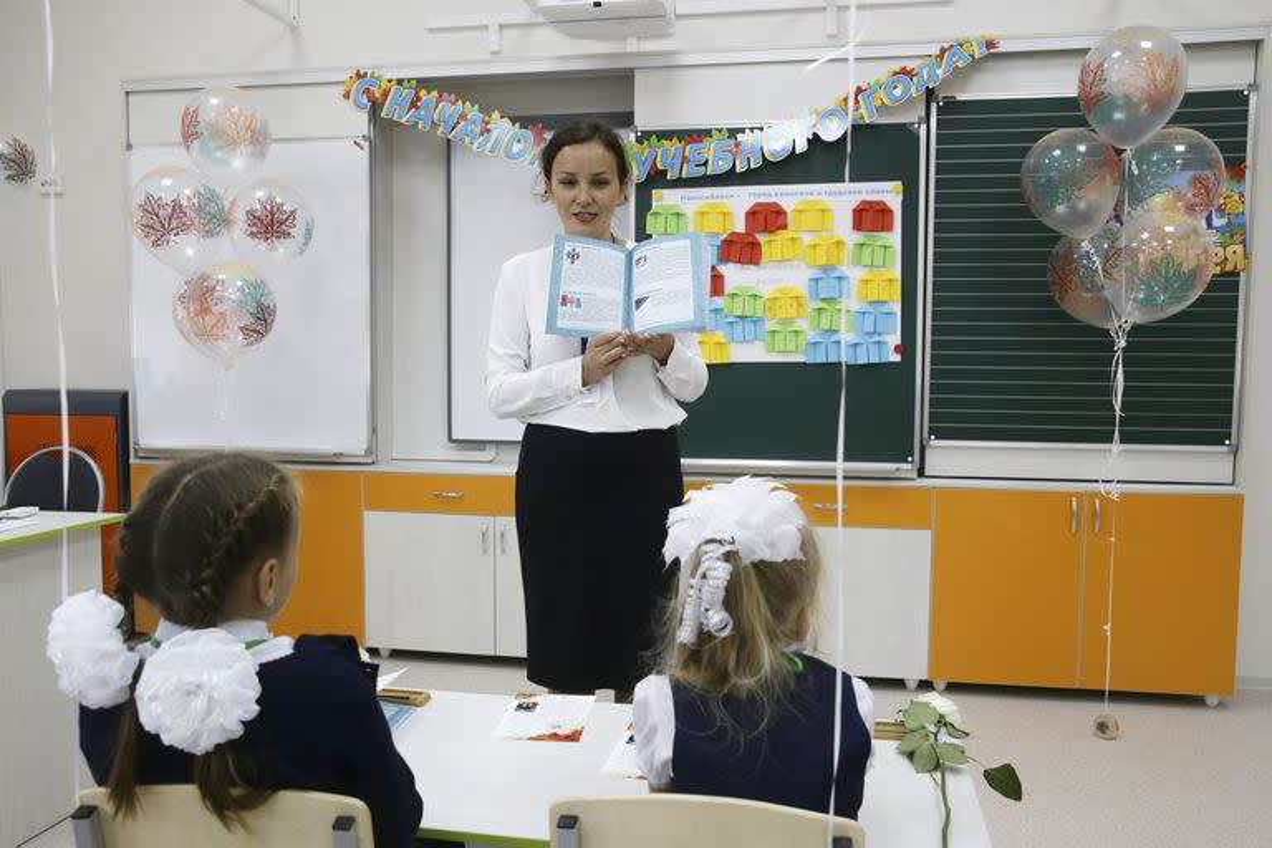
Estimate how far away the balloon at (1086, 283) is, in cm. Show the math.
Endpoints: (1108, 223), (1110, 330)
Actual span ≈ 35.6 cm
Span in the image = √((1110 − 1108)² + (330 − 223)²) = 107 px
Focal length ≈ 970 px
Depth = focal length × actual span ÷ span in the image = 970 × 35.6 ÷ 107 = 322.7 cm
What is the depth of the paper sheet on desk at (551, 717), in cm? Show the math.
Endpoints: (503, 715), (589, 719)
Actual span ≈ 13.8 cm
Span in the image = √((589 − 503)² + (719 − 715)²) = 86 px
Depth = focal length × actual span ÷ span in the image = 970 × 13.8 ÷ 86 = 155.7 cm
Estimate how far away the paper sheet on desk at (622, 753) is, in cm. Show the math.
Endpoints: (628, 728), (628, 778)
Actual span ≈ 7.3 cm
Span in the image = 778 − 728 = 50 px
Depth = focal length × actual span ÷ span in the image = 970 × 7.3 ÷ 50 = 141.6 cm
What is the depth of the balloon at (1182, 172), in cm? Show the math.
Endpoints: (1128, 172), (1226, 172)
Actual span ≈ 30.1 cm
Span in the image = 1226 − 1128 = 98 px
Depth = focal length × actual span ÷ span in the image = 970 × 30.1 ÷ 98 = 297.9 cm
